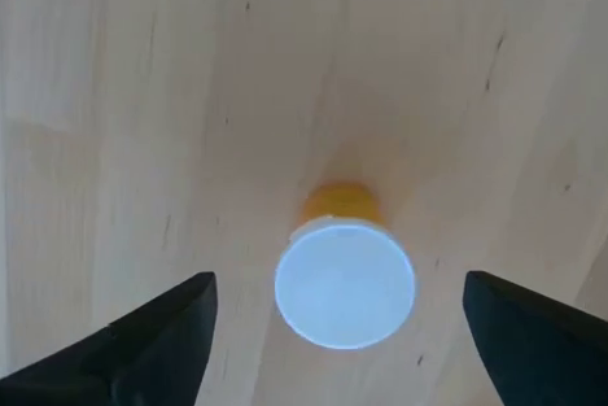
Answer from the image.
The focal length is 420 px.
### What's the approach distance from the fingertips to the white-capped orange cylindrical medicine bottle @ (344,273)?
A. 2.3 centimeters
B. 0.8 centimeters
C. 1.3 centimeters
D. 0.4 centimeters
A

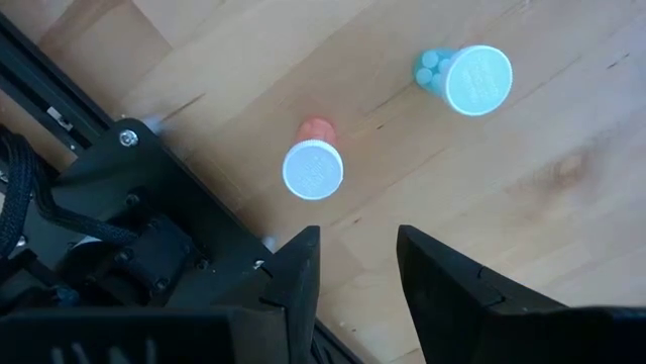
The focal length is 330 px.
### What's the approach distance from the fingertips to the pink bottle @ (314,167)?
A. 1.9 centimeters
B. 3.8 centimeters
B

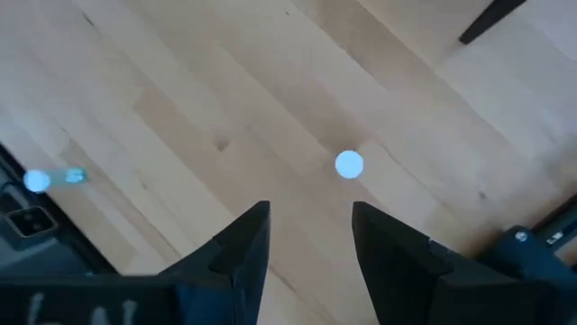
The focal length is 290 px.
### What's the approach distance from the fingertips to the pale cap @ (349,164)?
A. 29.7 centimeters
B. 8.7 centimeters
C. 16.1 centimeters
C

